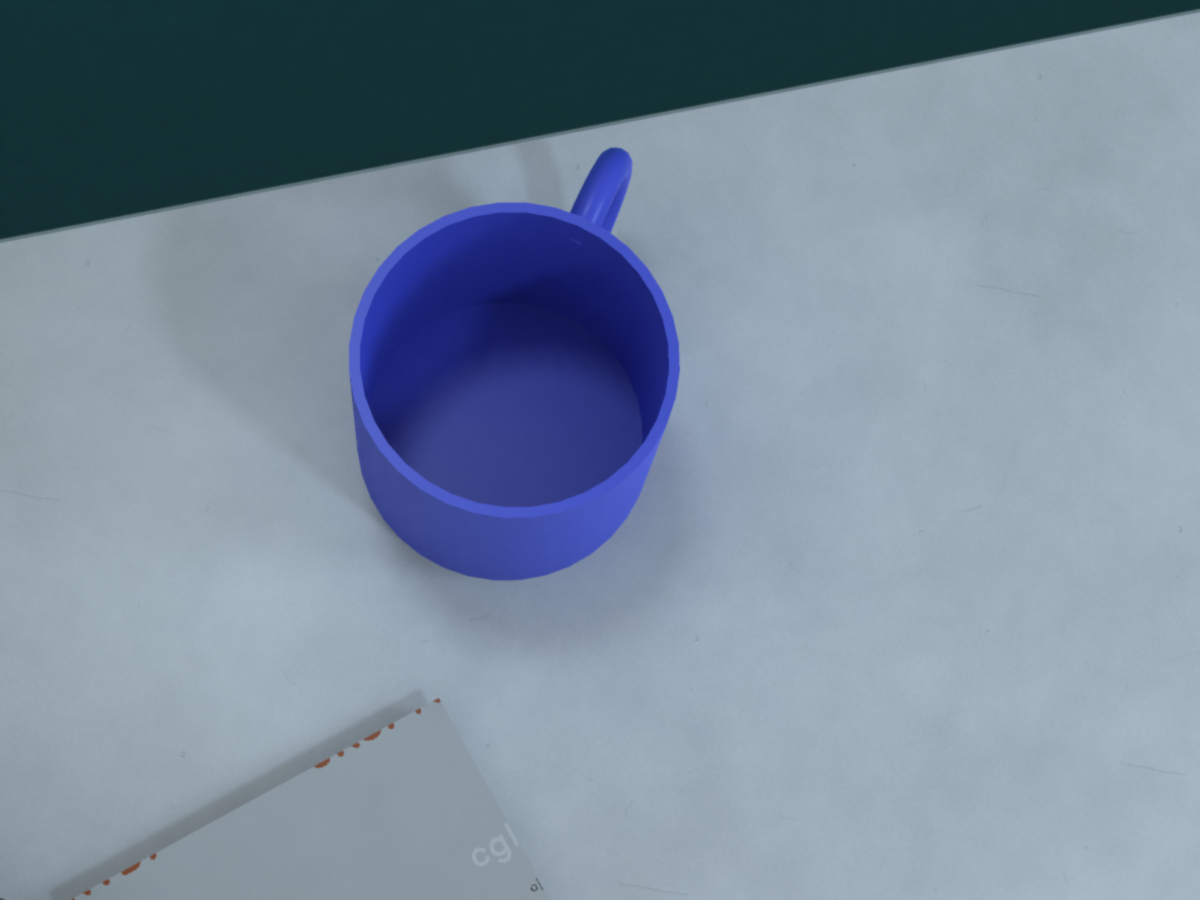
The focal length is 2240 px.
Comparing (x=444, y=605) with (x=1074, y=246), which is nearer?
(x=444, y=605)

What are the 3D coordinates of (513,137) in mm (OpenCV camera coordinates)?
(-64, -230, 1649)

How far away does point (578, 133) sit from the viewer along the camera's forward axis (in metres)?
0.726

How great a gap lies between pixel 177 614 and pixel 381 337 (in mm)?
104

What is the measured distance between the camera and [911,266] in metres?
0.722

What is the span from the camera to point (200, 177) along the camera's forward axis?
5.196ft

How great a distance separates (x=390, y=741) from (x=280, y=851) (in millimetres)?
45

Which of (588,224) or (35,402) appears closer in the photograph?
(588,224)

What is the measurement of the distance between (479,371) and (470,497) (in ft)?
0.133

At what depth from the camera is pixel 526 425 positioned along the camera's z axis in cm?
69.4

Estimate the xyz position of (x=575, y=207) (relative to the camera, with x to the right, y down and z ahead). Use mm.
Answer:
(-7, -70, 643)

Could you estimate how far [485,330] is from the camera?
0.701 m

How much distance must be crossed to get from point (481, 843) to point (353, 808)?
1.53 inches

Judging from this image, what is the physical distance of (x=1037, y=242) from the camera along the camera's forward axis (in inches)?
28.66

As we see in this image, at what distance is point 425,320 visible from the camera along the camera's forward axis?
0.696 metres

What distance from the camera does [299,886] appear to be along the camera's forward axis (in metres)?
0.647

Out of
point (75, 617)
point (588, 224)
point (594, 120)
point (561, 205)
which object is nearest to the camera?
point (588, 224)
